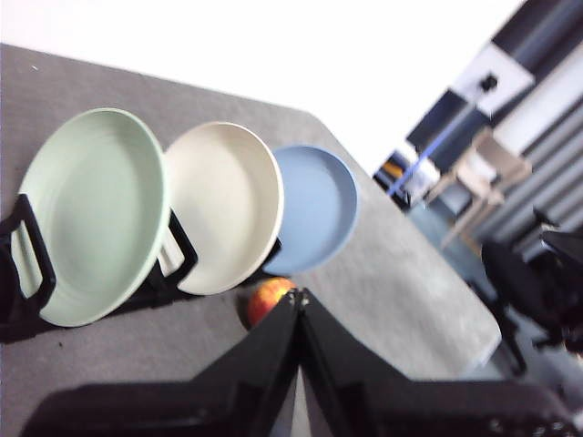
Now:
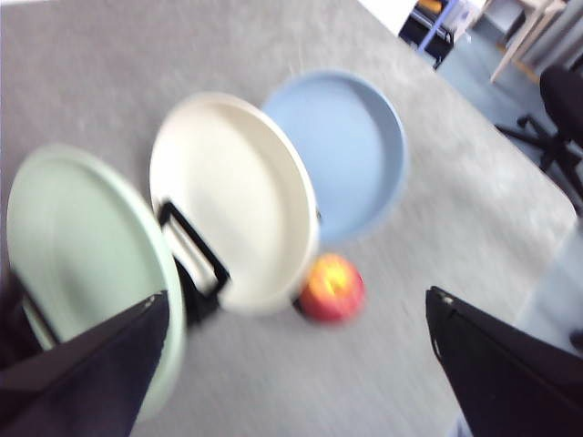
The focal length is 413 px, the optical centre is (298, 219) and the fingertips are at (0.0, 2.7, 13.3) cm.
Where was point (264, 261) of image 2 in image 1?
[227, 255]
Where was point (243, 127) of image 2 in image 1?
[238, 148]
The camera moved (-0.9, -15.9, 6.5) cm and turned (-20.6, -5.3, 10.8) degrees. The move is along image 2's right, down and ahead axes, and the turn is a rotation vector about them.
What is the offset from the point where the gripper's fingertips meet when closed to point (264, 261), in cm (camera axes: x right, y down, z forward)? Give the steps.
In image 1: (227, 255)
Lens distortion: small
Without the rotation = (227, 255) rotated by (20.6, 5.3, -10.8) degrees = (258, 114)
Shift in y = 114 - 261 = -147 px
Pixels from centre = 114 - 219 = -105 px
Depth = (focal length * move down - pixels from centre * move ahead) / shift = (413 * (-15.9) - (-105) * 6.5) / (-147) = (-6566.7 - (-682.5)) / (-147) = -5884.2 / (-147) = 40.0 cm
Right of the camera = (x - centre x) * depth / focal length = (264 - 298) * 40.0 / 413 = -3.3 cm
Down from the camera = (y - centre y) * depth / focal length = (261 - 219) * 40.0 / 413 = 4.1 cm
From the fingertips = (right, down, depth) - fingertips = (-3.3, 4.1, 40.0) - (0.0, 2.7, 13.3) = (-3.3, 1.4, 26.7) cm
If I closed now, would that point be between the fingertips? no
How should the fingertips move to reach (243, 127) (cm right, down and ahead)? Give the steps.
In image 1: (238, 148)
Lens distortion: small
Without the rotation = (238, 148) rotated by (20.6, 5.3, -10.8) degrees = (242, -9)
Shift in y = -9 - 127 = -136 px
Pixels from centre = -9 - 219 = -228 px
Depth = (focal length * move down - pixels from centre * move ahead) / shift = (413 * (-15.9) - (-228) * 6.5) / (-136) = (-6566.7 - (-1482)) / (-136) = -5084.7 / (-136) = 37.4 cm
Right of the camera = (x - centre x) * depth / focal length = (243 - 298) * 37.4 / 413 = -5.0 cm
Down from the camera = (y - centre y) * depth / focal length = (127 - 219) * 37.4 / 413 = -8.3 cm
From the fingertips = (right, down, depth) - fingertips = (-5.0, -8.3, 37.4) - (0.0, 2.7, 13.3) = (-5.0, -11.0, 24.1) cm
If I closed now, would that point be between the fingertips? no
